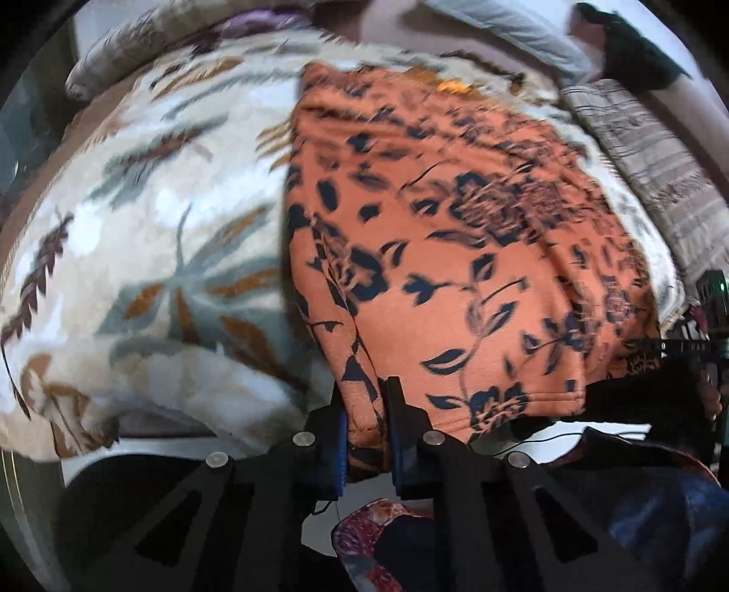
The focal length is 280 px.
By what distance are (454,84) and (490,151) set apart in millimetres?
261

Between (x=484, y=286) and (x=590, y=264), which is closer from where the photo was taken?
(x=484, y=286)

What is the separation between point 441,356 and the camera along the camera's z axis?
0.160m

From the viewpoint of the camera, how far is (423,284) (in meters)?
0.167

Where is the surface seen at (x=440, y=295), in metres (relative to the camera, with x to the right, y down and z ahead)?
(0.047, -0.011, 0.168)

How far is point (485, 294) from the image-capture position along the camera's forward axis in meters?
0.175

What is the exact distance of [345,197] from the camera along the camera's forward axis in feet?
0.579

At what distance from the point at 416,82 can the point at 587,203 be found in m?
0.316

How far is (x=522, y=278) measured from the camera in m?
0.186

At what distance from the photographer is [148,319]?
0.127m

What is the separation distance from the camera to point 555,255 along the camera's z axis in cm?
19.9

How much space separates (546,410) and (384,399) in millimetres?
146

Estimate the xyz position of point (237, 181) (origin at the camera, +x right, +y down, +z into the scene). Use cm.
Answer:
(-9.2, -9.6, 17.4)

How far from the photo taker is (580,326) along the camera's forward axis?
18.8 cm

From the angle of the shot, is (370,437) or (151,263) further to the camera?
(151,263)

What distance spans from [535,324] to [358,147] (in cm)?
20.1
